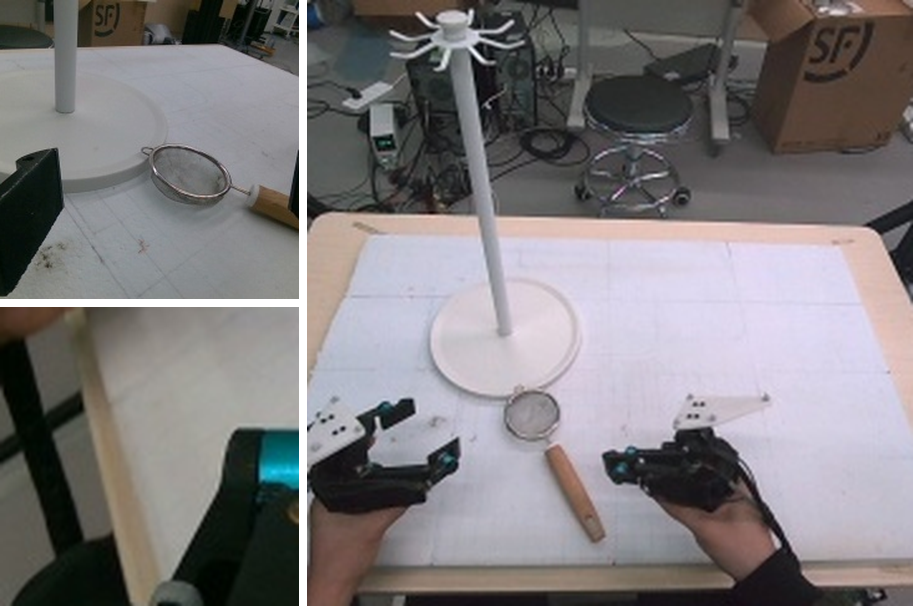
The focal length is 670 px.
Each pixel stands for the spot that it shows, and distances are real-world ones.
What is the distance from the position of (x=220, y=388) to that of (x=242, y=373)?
0.035 ft

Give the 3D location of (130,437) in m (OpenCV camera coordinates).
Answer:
(-0.007, -0.008, 0.289)

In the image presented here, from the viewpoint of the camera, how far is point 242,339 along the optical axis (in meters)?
0.286

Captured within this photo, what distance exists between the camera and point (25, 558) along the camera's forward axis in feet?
4.411

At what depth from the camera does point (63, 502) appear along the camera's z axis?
465mm

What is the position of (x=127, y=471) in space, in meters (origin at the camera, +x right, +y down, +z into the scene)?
(-0.007, 0.006, 0.279)

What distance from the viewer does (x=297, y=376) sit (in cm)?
25.1

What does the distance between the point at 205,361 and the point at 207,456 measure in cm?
5.6

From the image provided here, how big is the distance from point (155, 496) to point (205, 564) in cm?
18.3

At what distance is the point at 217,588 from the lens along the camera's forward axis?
7.6 centimetres

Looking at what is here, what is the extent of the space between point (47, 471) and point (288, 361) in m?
0.234

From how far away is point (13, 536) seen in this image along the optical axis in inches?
55.29

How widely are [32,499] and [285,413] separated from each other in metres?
1.233

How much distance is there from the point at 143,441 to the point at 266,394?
2.21 inches

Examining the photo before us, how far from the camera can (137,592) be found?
0.778ft

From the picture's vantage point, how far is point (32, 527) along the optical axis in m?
1.387

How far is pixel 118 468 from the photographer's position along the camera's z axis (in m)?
0.284

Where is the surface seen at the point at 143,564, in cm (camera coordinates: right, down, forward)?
(-0.1, 3.6, 24.2)
